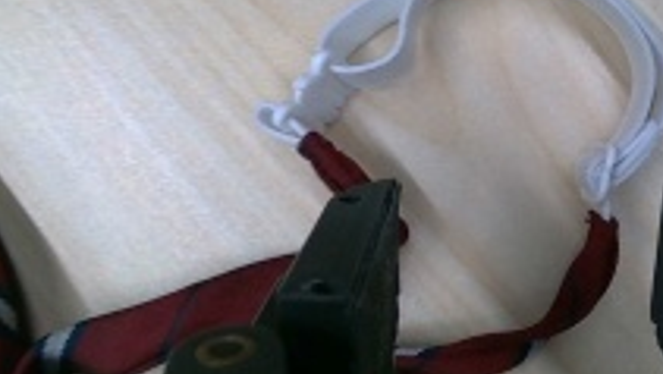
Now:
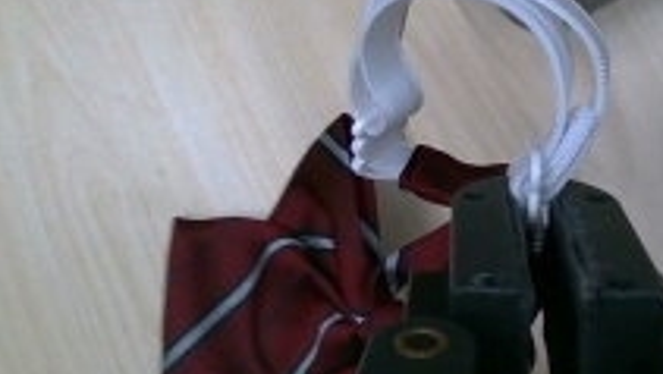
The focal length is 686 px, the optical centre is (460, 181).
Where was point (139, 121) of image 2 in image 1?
out of view
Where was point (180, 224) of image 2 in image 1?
out of view
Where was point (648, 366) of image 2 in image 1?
on the gripper
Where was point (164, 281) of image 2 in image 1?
out of view
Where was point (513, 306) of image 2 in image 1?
on the gripper
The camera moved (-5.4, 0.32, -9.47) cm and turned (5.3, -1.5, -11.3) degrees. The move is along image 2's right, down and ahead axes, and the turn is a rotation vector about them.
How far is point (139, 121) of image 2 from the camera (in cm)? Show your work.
Same point in image 1: out of view, so can't triangulate
Depth ≈ 24.8 cm
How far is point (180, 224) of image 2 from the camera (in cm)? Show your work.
Same point in image 1: out of view, so can't triangulate
Depth ≈ 24.1 cm
